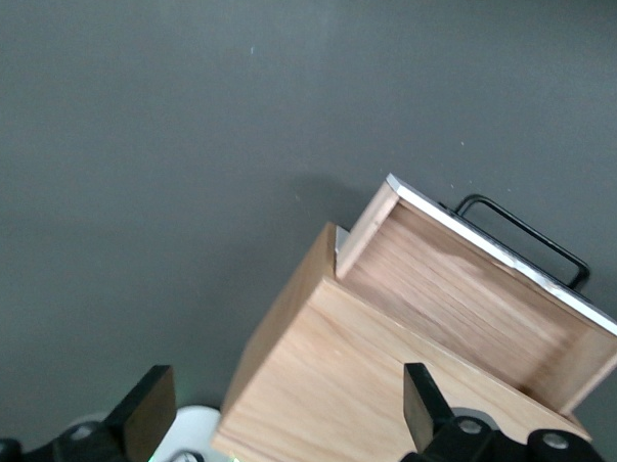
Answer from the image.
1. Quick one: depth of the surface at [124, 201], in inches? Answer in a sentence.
The distance between the lens and the surface at [124, 201] is 23.5 in.
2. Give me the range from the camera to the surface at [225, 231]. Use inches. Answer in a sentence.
The surface at [225, 231] has a depth from the camera of 23.6 in.
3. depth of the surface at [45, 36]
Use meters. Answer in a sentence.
In camera coordinates, the surface at [45, 36] has a depth of 0.536 m.
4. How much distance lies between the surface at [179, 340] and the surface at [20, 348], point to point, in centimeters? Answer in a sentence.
Going straight from the surface at [179, 340] to the surface at [20, 348] covers 28.8 cm.
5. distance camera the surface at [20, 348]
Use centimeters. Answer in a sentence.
From where the picture was taken, the surface at [20, 348] is about 69.0 cm away.
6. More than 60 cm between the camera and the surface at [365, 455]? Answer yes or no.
no
